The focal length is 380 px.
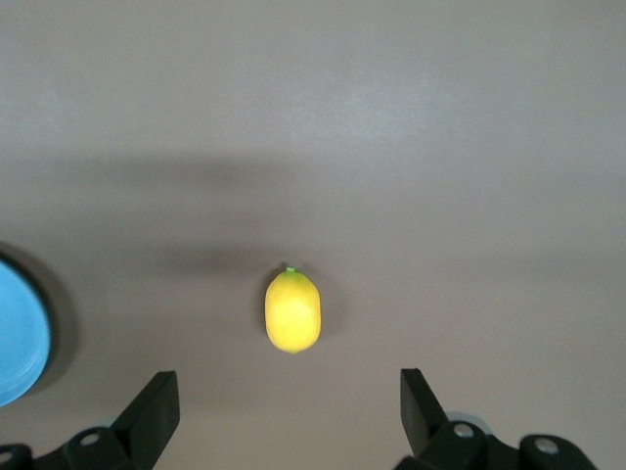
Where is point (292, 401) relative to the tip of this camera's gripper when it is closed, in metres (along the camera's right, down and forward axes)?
(-0.017, 0.142, 0.296)

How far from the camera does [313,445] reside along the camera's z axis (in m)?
0.48

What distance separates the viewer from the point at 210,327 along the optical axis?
0.43 meters

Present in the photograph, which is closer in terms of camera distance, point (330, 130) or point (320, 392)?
point (330, 130)

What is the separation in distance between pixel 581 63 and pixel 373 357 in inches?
15.12

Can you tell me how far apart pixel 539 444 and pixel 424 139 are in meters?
0.34

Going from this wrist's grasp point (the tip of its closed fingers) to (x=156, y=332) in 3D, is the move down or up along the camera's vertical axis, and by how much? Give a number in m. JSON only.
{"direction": "down", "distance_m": 0.050}

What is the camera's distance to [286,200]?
0.40m

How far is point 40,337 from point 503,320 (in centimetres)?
52.3

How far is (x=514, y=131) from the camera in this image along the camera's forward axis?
39.3 centimetres

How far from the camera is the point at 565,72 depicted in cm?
38.1

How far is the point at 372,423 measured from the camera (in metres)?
0.47

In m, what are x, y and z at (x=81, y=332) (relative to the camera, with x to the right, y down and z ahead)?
(-0.266, 0.109, 0.427)

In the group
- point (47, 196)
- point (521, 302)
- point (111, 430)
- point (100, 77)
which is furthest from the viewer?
point (521, 302)

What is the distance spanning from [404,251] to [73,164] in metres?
0.36

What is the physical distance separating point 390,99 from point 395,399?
1.148 ft

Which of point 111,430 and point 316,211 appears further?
point 316,211

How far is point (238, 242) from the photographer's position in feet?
1.34

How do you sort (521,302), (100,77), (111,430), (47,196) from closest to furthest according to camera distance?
(111,430) < (100,77) < (47,196) < (521,302)

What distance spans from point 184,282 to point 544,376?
1.477 feet

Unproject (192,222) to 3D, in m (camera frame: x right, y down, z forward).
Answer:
(-0.131, -0.015, 0.402)

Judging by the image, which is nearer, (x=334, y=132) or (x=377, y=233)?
(x=334, y=132)

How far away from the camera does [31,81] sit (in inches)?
14.25

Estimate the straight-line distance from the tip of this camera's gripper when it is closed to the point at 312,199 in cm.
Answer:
25.8

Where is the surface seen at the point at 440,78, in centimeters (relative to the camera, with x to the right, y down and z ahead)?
(12.6, -15.8, 37.8)

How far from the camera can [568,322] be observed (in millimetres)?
451

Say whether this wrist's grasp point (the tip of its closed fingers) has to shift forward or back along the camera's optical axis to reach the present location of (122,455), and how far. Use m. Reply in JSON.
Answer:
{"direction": "back", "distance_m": 0.069}
